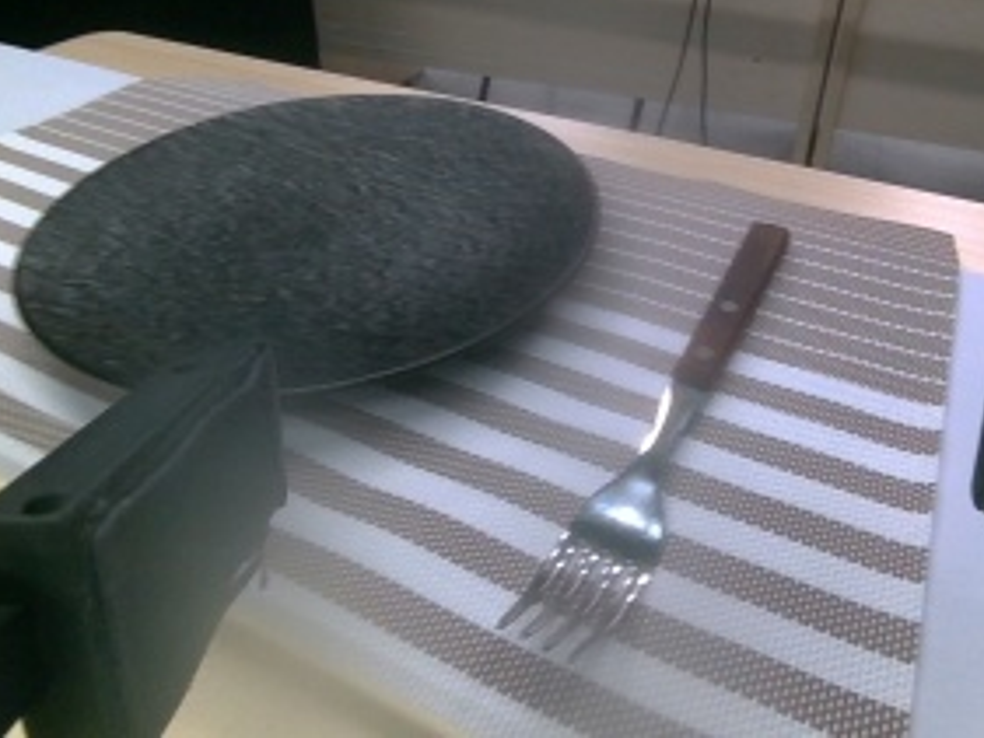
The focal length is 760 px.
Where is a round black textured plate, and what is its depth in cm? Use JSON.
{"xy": [351, 229], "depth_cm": 30.4}
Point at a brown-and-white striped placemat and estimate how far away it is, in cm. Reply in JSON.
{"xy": [449, 459], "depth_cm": 21.7}
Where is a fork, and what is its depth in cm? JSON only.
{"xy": [590, 582], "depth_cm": 18.6}
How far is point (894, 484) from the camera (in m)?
0.21
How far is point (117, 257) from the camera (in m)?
0.28
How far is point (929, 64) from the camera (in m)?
1.26
